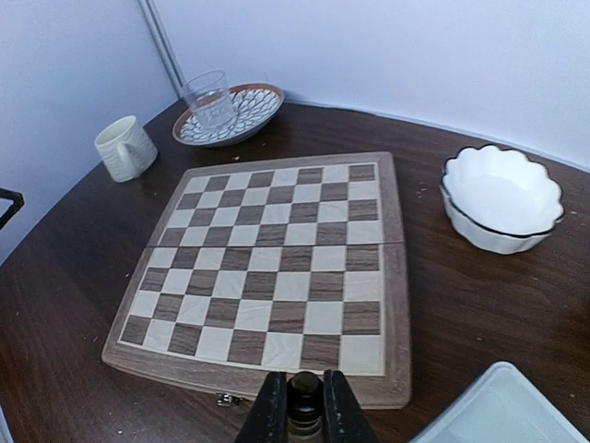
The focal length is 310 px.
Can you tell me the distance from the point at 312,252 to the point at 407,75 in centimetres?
32.9

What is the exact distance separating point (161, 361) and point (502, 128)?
0.528m

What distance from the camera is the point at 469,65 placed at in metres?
0.360

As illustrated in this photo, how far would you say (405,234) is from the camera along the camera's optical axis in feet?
1.029

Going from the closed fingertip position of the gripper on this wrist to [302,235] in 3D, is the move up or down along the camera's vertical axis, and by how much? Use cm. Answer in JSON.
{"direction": "up", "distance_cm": 3.8}

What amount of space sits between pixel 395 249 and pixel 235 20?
1.746 feet

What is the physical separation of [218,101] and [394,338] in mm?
440

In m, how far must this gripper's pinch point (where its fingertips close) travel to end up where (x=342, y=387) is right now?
0.020

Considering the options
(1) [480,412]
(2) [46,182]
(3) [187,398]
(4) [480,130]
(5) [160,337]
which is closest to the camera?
(1) [480,412]

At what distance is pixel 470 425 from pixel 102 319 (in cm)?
39.3

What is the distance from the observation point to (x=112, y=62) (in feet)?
1.934

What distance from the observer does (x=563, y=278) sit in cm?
23.3

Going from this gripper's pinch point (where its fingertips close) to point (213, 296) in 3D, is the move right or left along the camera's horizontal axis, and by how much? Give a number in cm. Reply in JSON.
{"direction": "left", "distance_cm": 8.2}

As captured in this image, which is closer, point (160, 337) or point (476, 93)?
point (160, 337)

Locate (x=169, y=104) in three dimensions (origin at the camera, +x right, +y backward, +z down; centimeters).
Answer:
(-35.7, -76.9, -31.3)

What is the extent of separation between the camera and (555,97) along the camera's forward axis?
1.004 feet

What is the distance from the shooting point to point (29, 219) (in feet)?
1.729

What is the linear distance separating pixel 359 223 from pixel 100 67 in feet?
2.262

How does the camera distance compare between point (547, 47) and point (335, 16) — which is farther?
point (335, 16)

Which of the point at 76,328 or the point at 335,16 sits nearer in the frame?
the point at 76,328

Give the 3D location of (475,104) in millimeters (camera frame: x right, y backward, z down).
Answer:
(264, -397, -171)

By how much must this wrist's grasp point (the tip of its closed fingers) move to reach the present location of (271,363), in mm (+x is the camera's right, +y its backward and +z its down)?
(-24, -136, 58)

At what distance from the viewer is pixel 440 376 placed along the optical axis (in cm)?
21.2

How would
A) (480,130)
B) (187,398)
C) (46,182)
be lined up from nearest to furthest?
(187,398) < (480,130) < (46,182)

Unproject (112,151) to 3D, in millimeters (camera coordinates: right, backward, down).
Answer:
(-317, -456, -114)

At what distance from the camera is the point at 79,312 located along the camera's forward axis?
1.069ft

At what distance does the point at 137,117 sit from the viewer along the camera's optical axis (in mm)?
705
